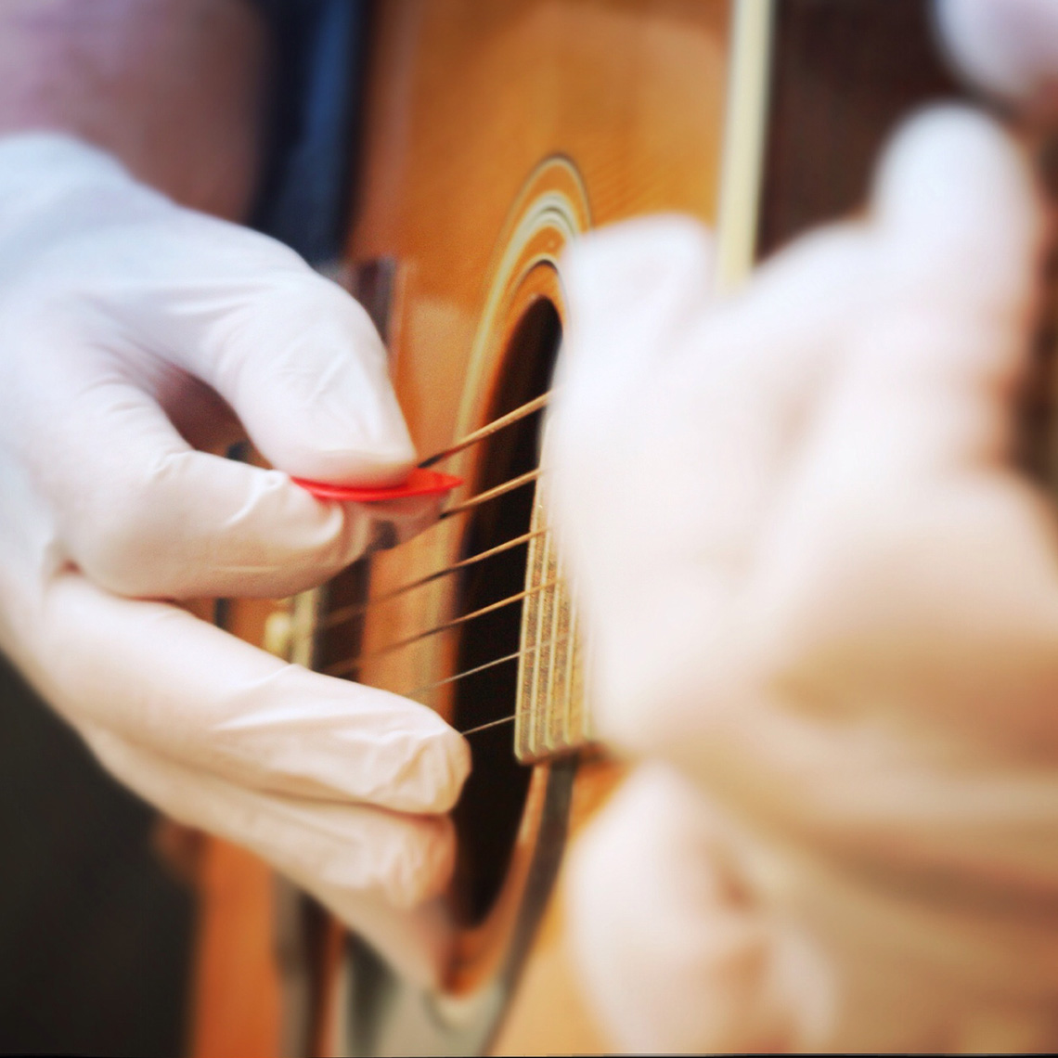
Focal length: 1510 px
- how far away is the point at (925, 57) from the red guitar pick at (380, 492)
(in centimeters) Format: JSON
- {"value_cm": 10.3}
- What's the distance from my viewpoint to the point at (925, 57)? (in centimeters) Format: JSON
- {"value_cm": 19.4}
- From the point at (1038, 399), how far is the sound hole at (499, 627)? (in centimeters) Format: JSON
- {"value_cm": 8.8}
